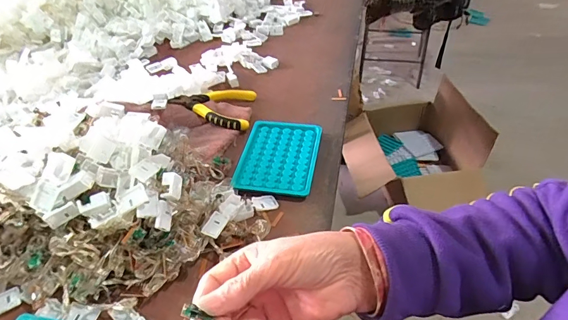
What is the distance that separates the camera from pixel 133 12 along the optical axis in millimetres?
818

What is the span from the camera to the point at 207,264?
15.43 inches

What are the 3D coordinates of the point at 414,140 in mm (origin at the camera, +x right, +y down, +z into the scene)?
(514, -78, 1506)

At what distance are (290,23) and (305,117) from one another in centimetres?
32.2

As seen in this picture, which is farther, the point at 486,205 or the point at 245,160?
the point at 245,160

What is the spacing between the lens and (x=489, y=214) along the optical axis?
322 mm

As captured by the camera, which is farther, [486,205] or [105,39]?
[105,39]

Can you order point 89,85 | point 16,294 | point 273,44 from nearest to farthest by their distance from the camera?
point 16,294 → point 89,85 → point 273,44

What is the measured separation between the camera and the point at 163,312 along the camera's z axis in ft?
1.154

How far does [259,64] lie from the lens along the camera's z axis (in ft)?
2.253

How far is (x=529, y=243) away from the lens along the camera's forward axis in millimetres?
297

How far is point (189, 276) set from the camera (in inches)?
15.06

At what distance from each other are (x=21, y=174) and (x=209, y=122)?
24.6cm

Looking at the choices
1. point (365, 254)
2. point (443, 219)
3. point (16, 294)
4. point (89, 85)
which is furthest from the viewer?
point (89, 85)

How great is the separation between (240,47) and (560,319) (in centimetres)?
63.4

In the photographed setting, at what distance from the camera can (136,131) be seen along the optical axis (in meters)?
0.399

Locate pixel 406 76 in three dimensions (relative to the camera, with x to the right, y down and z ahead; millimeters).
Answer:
(641, -439, 2004)

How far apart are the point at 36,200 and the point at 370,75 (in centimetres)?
187.1

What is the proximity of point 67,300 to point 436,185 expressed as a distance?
1.131 meters

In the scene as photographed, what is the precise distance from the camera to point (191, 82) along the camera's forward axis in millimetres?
604

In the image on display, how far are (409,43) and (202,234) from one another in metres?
2.138

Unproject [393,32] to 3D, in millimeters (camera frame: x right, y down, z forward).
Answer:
(623, -728, 2185)

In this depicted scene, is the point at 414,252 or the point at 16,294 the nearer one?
the point at 414,252
